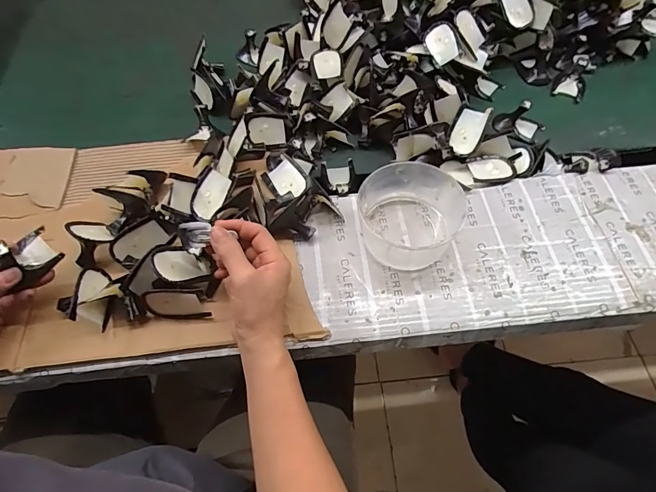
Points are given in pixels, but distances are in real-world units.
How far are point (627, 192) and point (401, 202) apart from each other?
28.9 centimetres

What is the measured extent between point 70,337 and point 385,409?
941 mm

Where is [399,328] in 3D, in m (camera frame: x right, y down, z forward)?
(0.077, 0.089, 0.440)

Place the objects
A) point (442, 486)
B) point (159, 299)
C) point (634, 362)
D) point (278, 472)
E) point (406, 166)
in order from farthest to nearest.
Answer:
point (634, 362), point (442, 486), point (406, 166), point (159, 299), point (278, 472)

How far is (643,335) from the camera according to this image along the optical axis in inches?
47.94

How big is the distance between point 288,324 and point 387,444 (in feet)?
2.84

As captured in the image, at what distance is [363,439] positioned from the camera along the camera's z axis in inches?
45.13

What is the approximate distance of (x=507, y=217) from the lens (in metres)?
0.51

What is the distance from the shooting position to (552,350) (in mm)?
1289

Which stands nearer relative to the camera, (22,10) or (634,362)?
(22,10)

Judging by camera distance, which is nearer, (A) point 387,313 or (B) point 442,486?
(A) point 387,313

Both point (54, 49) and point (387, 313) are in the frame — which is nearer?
point (387, 313)

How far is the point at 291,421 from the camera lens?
35.9 centimetres

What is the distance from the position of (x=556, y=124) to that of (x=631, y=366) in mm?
994

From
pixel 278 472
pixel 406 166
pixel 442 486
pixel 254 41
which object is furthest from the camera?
pixel 442 486

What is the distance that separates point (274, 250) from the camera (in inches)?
16.21

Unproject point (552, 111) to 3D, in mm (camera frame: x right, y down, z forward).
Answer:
(343, -204, 624)

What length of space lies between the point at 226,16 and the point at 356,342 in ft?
2.50

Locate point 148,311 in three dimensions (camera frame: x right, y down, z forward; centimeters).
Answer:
(-19.4, 7.1, 44.1)

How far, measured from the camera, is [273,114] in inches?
21.65

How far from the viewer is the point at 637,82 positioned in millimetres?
654

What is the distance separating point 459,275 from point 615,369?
1.11 meters

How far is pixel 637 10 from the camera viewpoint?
2.107 ft
